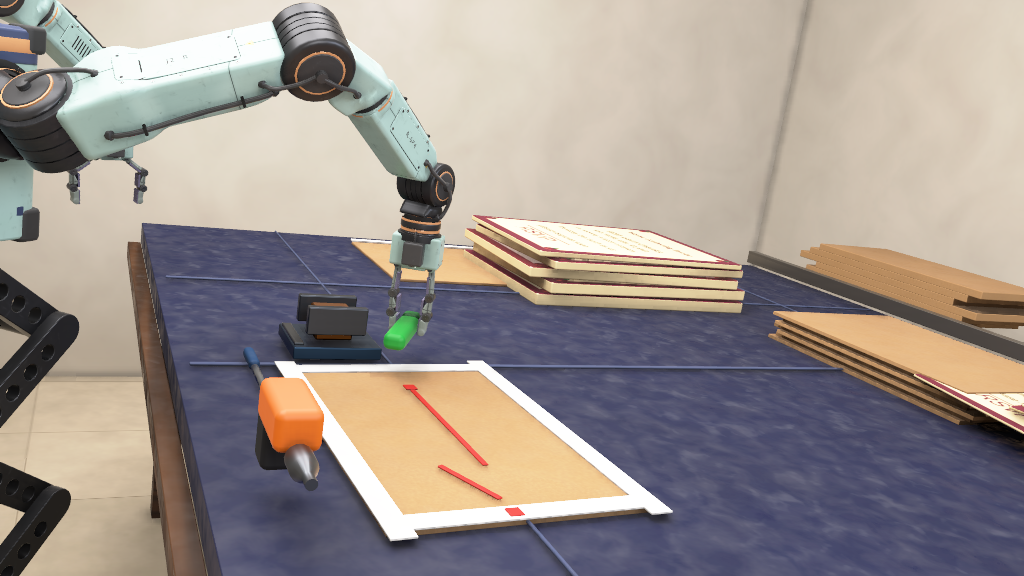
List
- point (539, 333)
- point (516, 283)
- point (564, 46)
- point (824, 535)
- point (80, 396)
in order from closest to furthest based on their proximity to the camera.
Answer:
point (824, 535) → point (539, 333) → point (516, 283) → point (80, 396) → point (564, 46)

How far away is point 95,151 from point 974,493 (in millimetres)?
1265

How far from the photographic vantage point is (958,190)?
10.855ft

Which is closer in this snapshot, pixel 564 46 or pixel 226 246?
pixel 226 246

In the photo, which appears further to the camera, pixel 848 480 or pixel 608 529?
pixel 848 480

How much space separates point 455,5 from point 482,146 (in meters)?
0.546

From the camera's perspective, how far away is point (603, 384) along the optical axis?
1.528 metres

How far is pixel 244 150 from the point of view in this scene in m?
3.238

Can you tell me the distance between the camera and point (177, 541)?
94.6 centimetres

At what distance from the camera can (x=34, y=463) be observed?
8.308 ft

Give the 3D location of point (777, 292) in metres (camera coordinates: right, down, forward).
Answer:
(0.777, 0.013, 2.647)

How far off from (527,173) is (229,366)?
8.170ft

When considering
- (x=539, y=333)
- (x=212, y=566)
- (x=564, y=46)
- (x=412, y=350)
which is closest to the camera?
(x=212, y=566)

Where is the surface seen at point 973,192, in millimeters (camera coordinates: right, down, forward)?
(1660, -343, 3252)

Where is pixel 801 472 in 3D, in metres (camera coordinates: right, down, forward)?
(0.406, 0.259, 1.267)

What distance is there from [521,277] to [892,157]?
2.118m

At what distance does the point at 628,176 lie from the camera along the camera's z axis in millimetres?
3911

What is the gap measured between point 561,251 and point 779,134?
8.191 ft

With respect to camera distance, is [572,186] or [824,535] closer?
[824,535]

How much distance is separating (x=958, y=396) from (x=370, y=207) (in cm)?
237.6

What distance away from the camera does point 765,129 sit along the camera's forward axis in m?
4.142

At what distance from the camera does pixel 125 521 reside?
230.5cm

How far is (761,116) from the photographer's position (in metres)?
4.114
